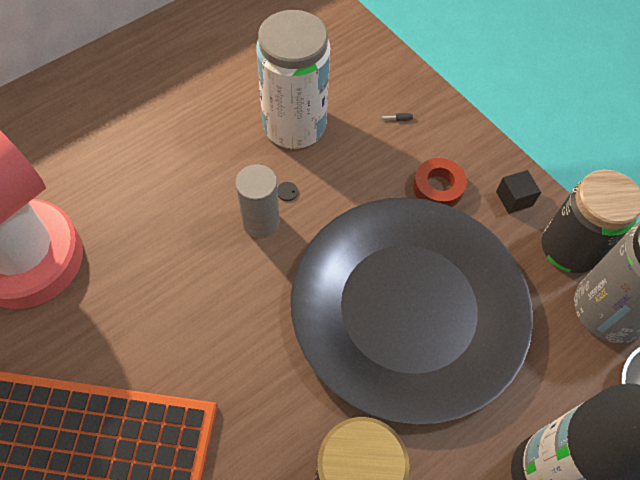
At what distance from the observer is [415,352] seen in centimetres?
67.4

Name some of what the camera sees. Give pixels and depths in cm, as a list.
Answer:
- jar [293, 77]: 67.5 cm
- plate [411, 310]: 69.5 cm

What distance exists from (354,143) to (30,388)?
17.62 inches

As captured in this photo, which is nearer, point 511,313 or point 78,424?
point 78,424

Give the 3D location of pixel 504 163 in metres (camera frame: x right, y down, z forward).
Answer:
(0.223, -0.093, 0.791)

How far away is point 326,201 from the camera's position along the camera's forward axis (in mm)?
760

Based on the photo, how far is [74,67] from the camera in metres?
0.84

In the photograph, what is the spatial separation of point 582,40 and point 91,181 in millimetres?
1564

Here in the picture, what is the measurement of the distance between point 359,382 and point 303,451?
0.09m

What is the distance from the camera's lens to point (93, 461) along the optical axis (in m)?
0.60

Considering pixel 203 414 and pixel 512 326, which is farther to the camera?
pixel 512 326

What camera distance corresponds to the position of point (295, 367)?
0.67m

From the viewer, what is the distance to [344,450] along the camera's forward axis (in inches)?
20.65

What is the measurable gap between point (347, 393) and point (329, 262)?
0.15 meters

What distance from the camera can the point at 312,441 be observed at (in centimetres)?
63.4

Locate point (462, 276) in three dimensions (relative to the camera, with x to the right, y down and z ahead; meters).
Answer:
(0.156, 0.040, 0.715)

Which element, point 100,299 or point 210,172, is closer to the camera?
point 100,299

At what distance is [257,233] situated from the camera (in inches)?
28.56
